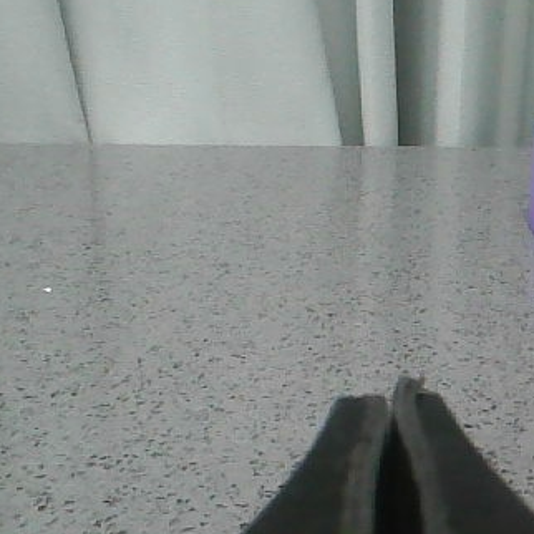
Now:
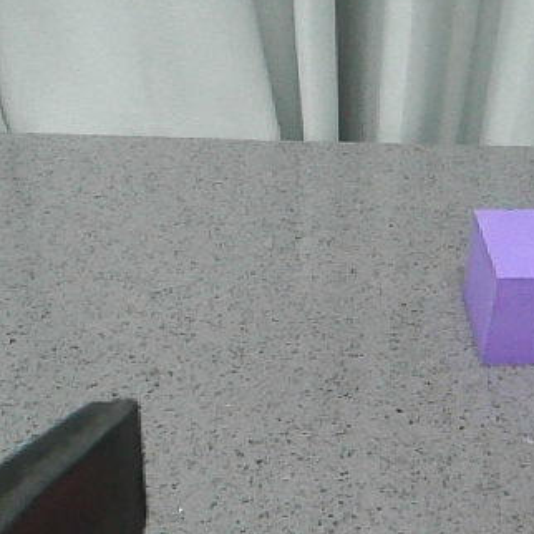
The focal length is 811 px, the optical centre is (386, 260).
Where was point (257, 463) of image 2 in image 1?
[329, 316]
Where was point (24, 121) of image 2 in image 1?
[105, 133]
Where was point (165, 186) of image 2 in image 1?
[234, 169]
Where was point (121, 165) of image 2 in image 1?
[194, 159]
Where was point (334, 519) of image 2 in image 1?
[409, 348]
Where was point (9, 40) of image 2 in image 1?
[99, 56]
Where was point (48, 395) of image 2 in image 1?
[121, 278]
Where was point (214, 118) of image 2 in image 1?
[281, 126]
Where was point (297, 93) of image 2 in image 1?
[359, 105]
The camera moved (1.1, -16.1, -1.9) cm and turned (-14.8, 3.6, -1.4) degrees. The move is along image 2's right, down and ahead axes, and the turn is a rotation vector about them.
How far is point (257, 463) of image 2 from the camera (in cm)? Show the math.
Match in image 1: (329, 316)
Lens distortion: small
Corrected for the turn = (329, 316) rotated by (14.8, -3.6, 1.4) degrees = (277, 102)
Parallax in y = 102 - 463 = -361 px
Pixels from centre = 102 - 260 = -158 px
Depth = (focal length · move down - pixels from centre · move ahead) / parallax = (811 · (-16.1) - (-158) · (-1.9)) / (-361) = (-13057.1 - 300.2) / (-361) = -13357.3 / (-361) = 37.0 cm
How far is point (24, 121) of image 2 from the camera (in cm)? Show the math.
Match in image 1: (105, 133)
Lens distortion: small
Corrected for the turn = (105, 133) rotated by (14.8, -3.6, 1.4) degrees = (27, -111)
Parallax in y = -111 - 121 = -232 px
Pixels from centre = -111 - 260 = -371 px
Depth = (focal length · move down - pixels from centre · move ahead) / parallax = (811 · (-16.1) - (-371) · (-1.9)) / (-232) = (-13057.1 - 704.9) / (-232) = -13762 / (-232) = 59.3 cm
